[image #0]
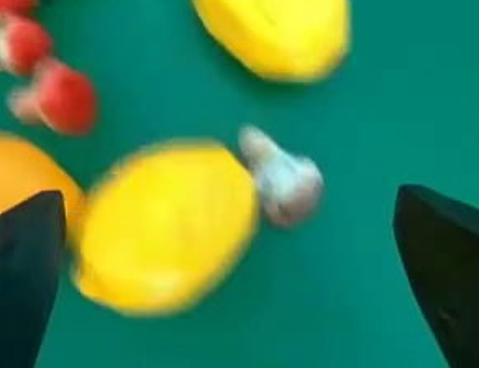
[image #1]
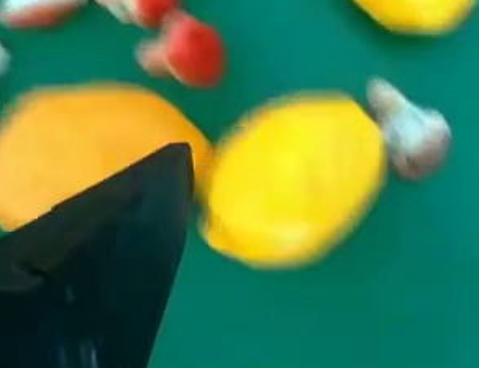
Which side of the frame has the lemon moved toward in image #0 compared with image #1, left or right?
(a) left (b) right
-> a
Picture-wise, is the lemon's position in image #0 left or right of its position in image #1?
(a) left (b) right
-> a
